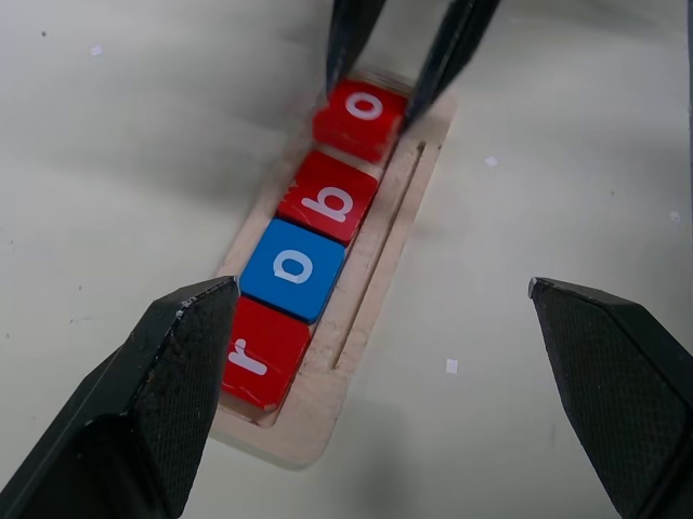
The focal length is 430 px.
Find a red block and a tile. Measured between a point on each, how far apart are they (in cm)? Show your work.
Red block: pixel (328, 197), depth ≈ 16.6 cm
Tile: pixel (295, 265), depth ≈ 15.4 cm
Gap in the image plane ≈ 2.9 cm
Depth gap = 16.6 - 15.4 = 1.2 cm
Straight-line distance = √(gap in the image plane² + depth gap²) = √(2.9² + 1.2²) = 3.1 cm
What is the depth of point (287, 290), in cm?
15.0
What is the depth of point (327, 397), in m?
0.14
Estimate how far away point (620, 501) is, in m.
0.07
